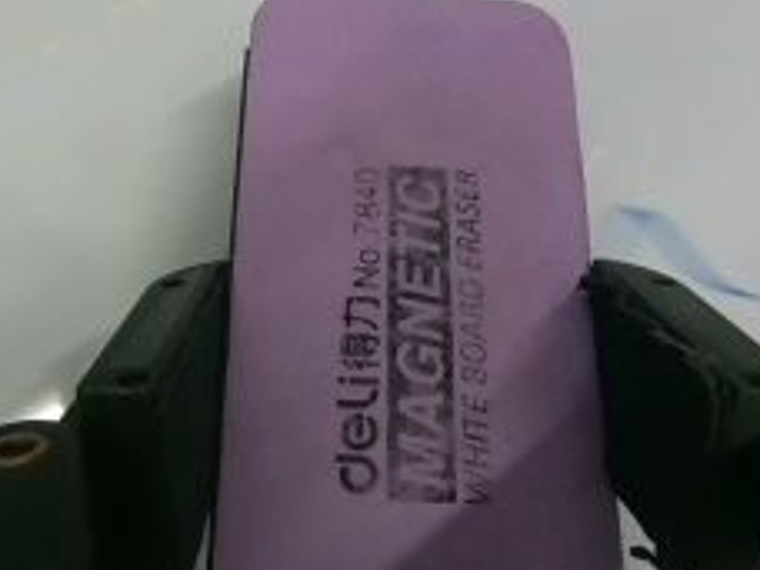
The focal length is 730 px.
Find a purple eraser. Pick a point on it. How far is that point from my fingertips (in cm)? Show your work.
Where the fingertips would meet: at (401, 342), depth ≈ 11.4 cm
Purple eraser: at (415, 531), depth ≈ 8.0 cm
Forward = object depth - fingertip depth = 8.0 - 11.4 = -3.4 cm
Right of the fingertips ≈ -0.1 cm
Down from the fingertips ≈ 1.9 cm
Straight-line distance = √(forward² + right² + down²) = √((-3.4)² + (-0.1)² + 1.9²) = 3.9 cm
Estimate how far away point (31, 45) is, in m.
0.148
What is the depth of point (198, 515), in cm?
7.8
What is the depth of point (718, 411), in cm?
6.7
